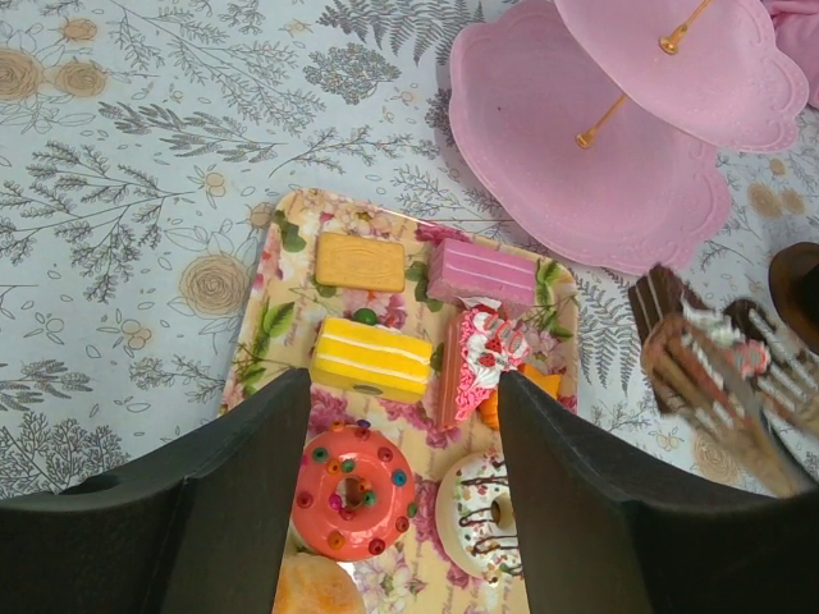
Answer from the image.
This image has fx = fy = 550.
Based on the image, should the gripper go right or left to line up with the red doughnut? Left
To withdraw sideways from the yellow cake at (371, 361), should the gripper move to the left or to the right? Right
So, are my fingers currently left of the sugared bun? No
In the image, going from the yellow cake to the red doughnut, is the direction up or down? Down
